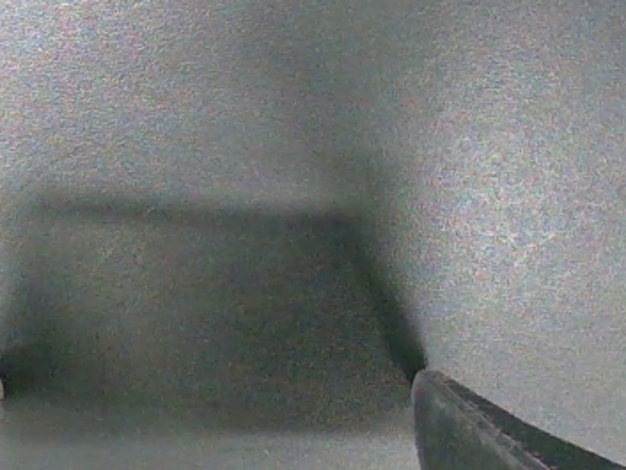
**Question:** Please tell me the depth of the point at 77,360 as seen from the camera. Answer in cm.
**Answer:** 14

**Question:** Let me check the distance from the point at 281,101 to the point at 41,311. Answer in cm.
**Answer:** 6

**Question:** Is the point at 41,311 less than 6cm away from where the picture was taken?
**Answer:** no

